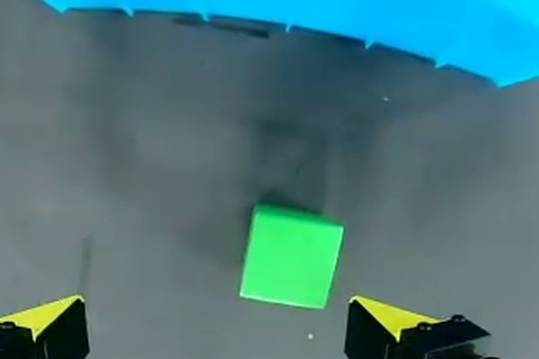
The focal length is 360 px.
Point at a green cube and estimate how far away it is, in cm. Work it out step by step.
Position in the image: (291, 257)
Endpoints: (247, 249), (336, 266)
Size in the image = √((336 - 247)² + (266 - 249)²) = 91 px
Physical size ≈ 3.0 cm
Depth = focal length · physical size / size in the image = 360 · 3.0 / 91 = 11.9 cm
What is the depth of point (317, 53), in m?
0.139
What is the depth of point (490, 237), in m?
0.134
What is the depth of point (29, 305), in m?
0.152
